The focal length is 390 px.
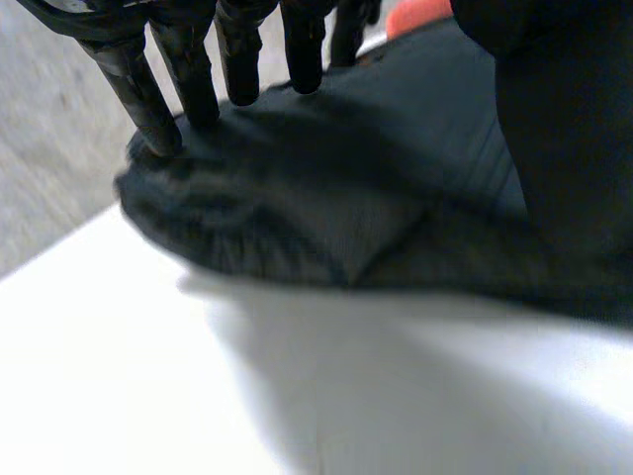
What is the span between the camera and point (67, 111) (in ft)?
1.726

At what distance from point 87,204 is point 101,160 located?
66 millimetres

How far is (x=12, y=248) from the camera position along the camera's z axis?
512 mm

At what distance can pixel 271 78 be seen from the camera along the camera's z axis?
702mm

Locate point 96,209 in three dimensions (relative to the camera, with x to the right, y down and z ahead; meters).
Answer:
(-0.324, -0.046, 0.565)

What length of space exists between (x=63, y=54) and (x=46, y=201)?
197 millimetres

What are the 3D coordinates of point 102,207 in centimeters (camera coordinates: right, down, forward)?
(-31.7, -4.9, 56.9)

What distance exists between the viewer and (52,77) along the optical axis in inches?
20.12

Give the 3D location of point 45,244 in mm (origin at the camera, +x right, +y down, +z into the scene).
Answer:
(-377, 6, 535)

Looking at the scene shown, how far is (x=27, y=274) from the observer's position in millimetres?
460

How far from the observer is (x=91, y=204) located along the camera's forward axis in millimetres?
560

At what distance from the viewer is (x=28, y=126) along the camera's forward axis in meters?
0.503

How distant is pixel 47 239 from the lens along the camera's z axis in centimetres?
53.5

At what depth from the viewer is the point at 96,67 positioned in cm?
53.8
